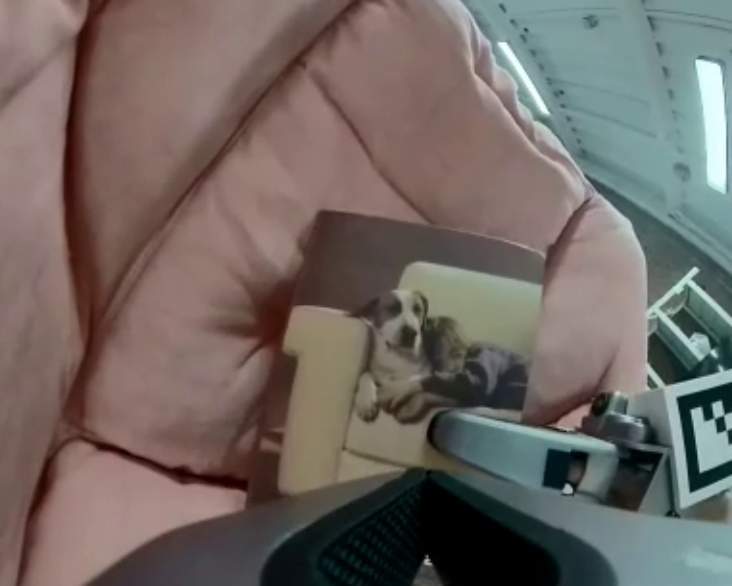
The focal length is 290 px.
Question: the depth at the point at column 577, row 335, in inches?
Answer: 10.9 in

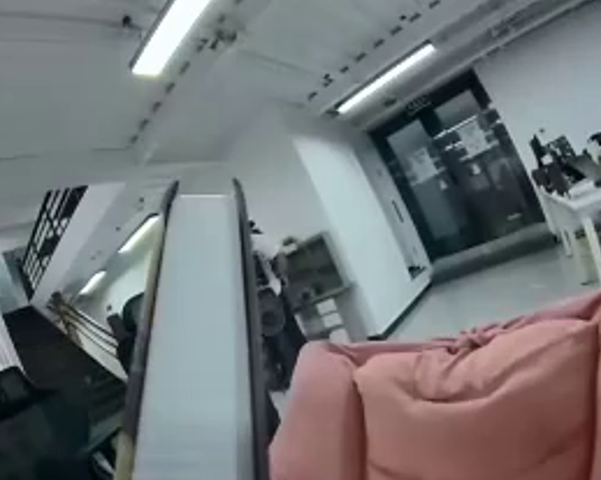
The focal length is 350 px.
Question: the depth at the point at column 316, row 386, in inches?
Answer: 24.1 in

